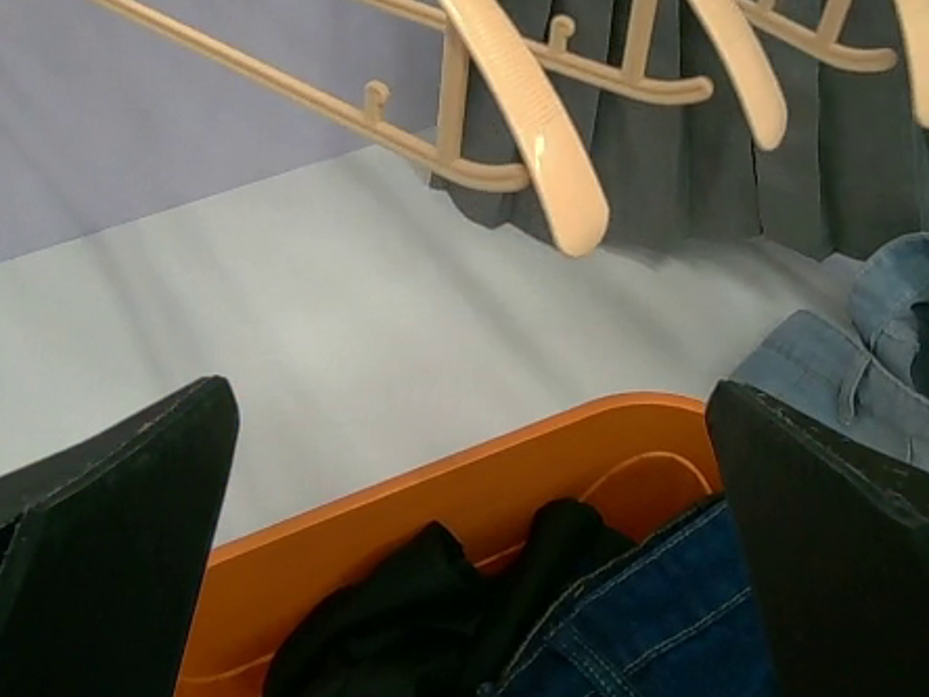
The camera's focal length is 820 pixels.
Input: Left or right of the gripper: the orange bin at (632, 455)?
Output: Right
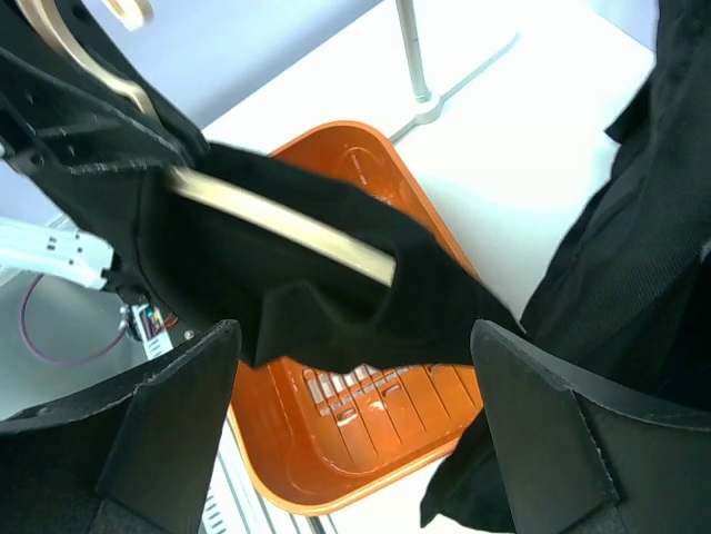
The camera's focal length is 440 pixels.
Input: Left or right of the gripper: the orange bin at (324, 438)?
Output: Left
